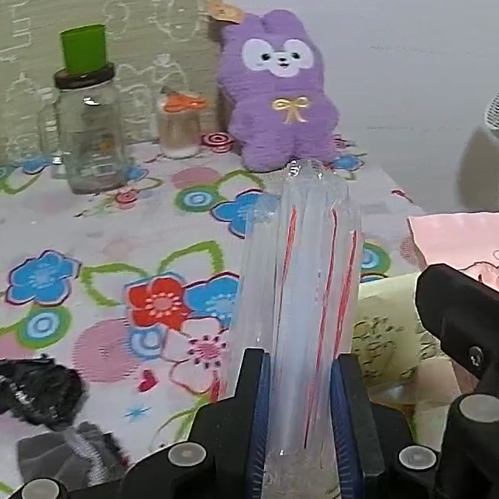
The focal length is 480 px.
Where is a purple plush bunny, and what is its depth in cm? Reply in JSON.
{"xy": [280, 92], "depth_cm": 54.7}
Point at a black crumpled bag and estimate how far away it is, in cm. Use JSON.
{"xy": [16, 388], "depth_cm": 25.0}
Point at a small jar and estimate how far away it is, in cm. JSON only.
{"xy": [179, 125], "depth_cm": 57.0}
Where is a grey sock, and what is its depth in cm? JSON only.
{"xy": [70, 452], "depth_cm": 21.2}
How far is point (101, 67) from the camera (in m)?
0.46
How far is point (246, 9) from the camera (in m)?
0.60
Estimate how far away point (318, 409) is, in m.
0.12
